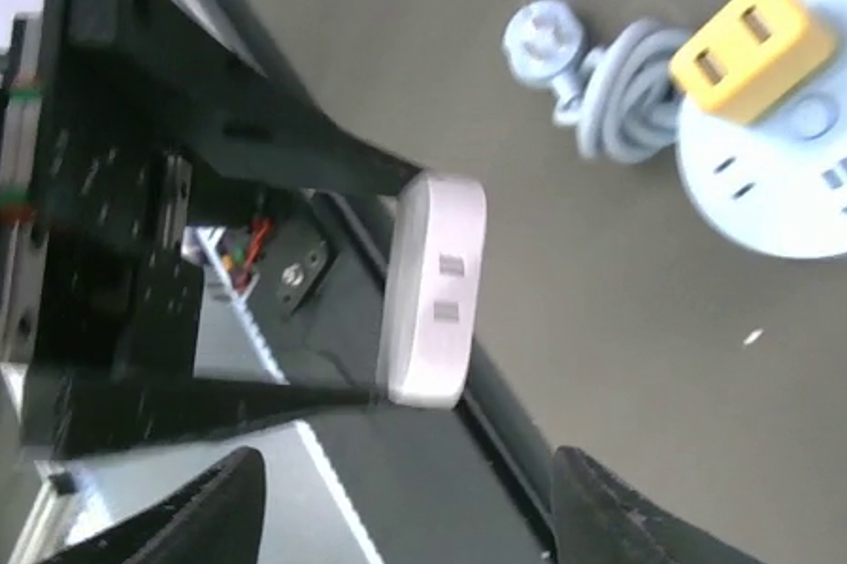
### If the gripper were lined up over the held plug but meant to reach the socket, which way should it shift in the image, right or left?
Right.

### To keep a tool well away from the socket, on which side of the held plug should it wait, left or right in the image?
Left.

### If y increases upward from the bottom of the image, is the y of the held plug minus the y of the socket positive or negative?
Negative.

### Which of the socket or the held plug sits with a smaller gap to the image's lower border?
The held plug.

